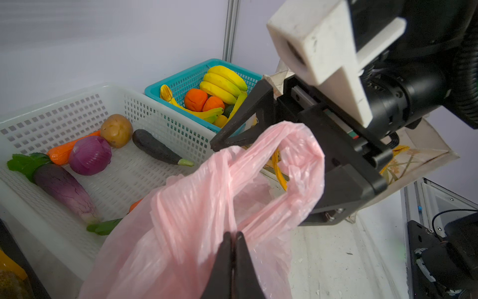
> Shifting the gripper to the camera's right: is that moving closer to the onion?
No.
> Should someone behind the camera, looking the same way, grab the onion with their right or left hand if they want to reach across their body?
Right.
